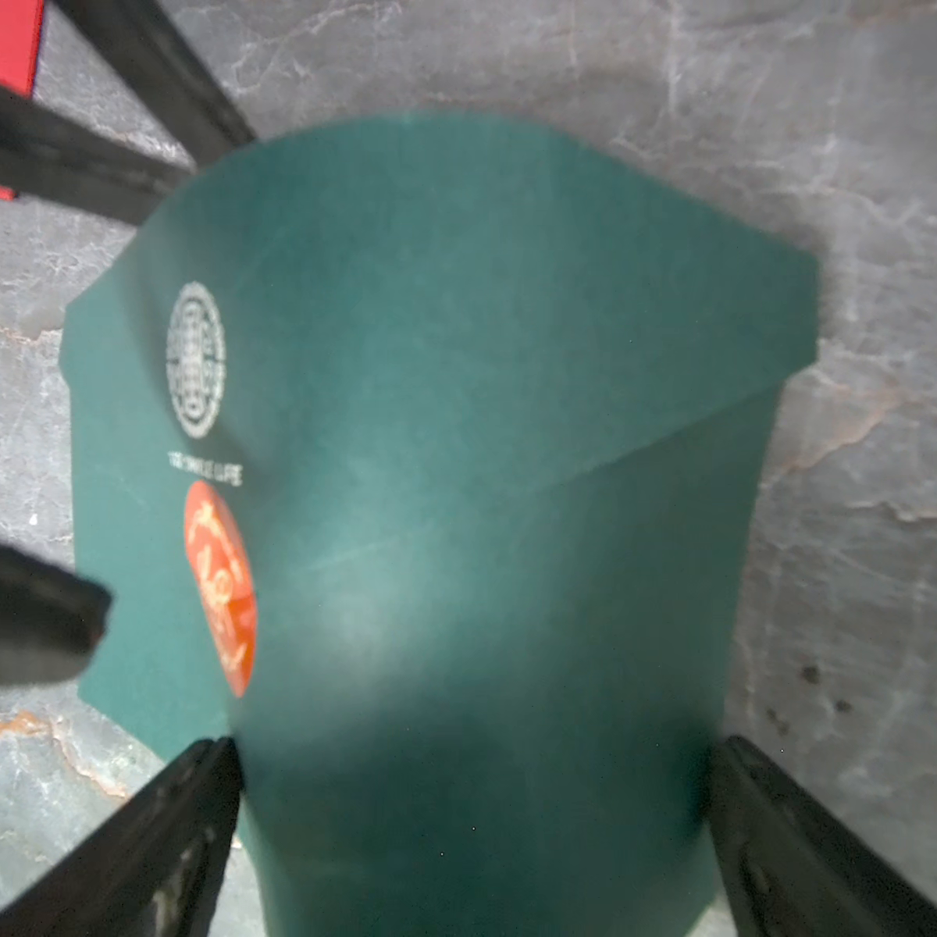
Robot, how far forward along the approach axis is the green envelope at (468, 366) from your fingertips?

0.6cm

To point the jaws dead-on at the green envelope at (468, 366), how much should they move horizontally and vertically in the gripper frame?
(a) left 0.1cm, down 6.7cm
(b) left 0.1cm, up 6.7cm

b

